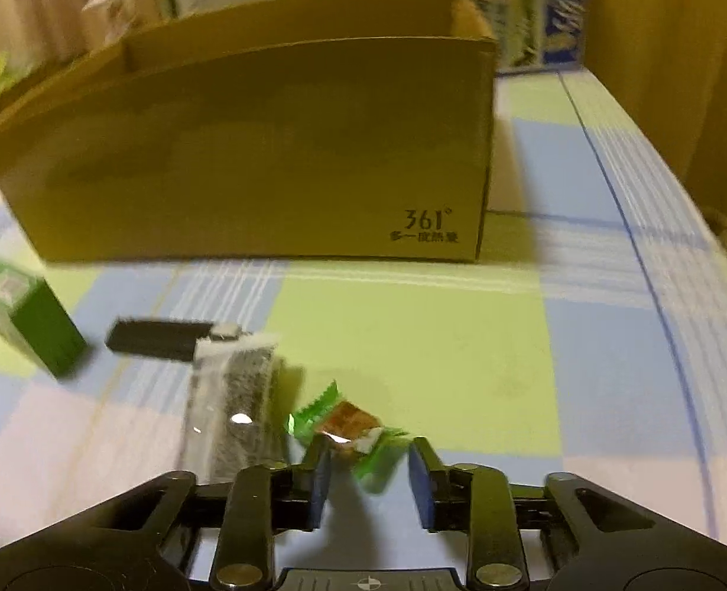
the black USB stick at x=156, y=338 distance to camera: 22.0 cm
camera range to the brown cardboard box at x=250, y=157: 21.6 cm
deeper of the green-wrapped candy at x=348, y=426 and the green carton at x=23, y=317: The green carton
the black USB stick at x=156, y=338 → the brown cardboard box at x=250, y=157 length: 10.8 cm
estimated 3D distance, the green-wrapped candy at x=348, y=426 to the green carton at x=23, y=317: 18.2 cm
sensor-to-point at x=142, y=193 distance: 23.8 cm
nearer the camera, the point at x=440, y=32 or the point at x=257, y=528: The point at x=257, y=528
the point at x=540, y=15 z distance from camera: 45.1 cm
